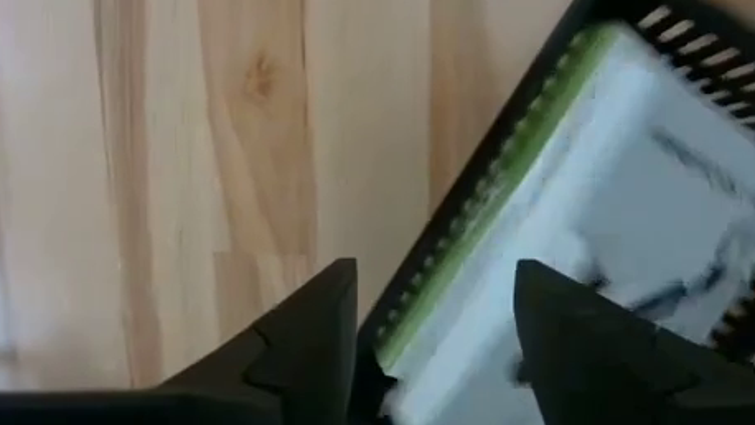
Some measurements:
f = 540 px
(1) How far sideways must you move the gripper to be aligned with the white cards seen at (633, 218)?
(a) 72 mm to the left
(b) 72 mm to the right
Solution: (b) 72 mm to the right
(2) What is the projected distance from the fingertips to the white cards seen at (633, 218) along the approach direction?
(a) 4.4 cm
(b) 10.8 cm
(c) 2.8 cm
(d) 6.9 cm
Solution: (d) 6.9 cm
